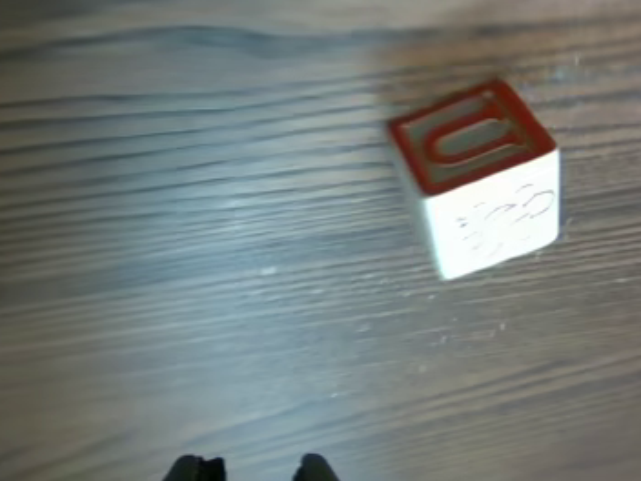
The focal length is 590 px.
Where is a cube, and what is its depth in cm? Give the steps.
Position in the image: (476, 146)
Edges: (454, 95), (510, 257)
Span in the image = √((510 − 454)² + (257 − 95)²) = 171 px
True span ≈ 4.2 cm
Depth = focal length × true span / span in the image = 590 × 4.2 / 171 = 14.5 cm
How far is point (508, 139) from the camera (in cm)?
13.0
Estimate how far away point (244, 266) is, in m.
0.180
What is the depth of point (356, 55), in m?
0.135
